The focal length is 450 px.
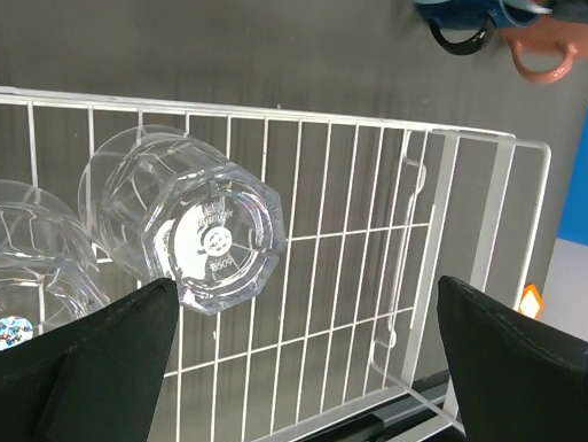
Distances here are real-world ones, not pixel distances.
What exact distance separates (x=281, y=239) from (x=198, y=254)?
40 millimetres

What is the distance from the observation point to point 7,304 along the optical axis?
15.3 cm

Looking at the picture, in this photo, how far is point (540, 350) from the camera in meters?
0.083

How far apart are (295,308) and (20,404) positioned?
0.338 meters

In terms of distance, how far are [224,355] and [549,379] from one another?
1.055ft

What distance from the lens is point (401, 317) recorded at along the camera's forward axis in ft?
1.553

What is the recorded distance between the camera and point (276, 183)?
1.178ft

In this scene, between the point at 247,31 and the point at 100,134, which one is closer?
the point at 100,134

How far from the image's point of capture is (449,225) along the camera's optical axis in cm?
50.4

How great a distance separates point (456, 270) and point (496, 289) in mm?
109

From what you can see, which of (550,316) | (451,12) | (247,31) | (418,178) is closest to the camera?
(247,31)

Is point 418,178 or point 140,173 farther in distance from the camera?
point 418,178

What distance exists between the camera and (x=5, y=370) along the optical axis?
0.245ft

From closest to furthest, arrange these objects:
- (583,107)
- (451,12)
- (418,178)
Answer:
1. (451,12)
2. (418,178)
3. (583,107)

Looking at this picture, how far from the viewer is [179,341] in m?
0.339

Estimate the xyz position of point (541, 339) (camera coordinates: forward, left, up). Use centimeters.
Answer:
(8.9, -5.1, -2.4)

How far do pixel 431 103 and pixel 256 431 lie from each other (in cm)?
35.5

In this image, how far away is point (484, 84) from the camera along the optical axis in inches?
18.86

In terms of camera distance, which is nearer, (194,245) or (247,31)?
(194,245)

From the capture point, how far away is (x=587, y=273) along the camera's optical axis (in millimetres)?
671

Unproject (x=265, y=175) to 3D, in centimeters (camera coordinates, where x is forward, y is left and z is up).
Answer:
(35.1, 2.2, 3.6)

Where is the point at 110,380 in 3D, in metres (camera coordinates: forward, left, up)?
(0.100, 0.041, -0.036)

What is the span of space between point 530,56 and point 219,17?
0.346m
